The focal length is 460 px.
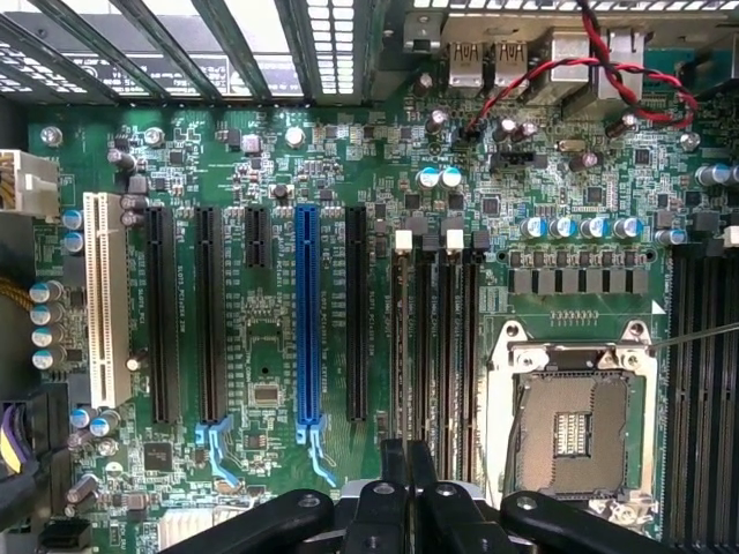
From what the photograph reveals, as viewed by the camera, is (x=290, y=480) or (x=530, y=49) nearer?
(x=530, y=49)

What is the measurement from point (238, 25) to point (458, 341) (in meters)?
0.142

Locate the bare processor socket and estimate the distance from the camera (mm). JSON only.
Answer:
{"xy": [568, 432], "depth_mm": 202}

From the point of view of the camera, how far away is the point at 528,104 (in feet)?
0.628

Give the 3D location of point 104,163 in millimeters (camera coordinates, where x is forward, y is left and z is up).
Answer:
(189, 111, 50)

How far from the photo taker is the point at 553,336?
20.0 cm

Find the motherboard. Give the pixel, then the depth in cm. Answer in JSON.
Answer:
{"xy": [265, 149], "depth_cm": 19.1}

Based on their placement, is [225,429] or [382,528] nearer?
[382,528]

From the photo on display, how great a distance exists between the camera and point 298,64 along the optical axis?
0.151 meters

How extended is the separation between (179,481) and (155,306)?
0.079 meters

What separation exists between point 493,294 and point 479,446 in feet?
0.222

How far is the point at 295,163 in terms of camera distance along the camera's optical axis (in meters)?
0.192

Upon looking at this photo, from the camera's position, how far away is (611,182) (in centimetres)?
19.7

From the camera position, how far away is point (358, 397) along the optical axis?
195 mm

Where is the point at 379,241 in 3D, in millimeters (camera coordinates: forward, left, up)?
(195, -5, 17)

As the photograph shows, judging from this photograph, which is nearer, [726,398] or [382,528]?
[382,528]

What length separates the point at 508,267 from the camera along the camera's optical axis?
198mm

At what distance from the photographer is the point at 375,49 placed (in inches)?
5.73

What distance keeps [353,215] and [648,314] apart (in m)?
0.138
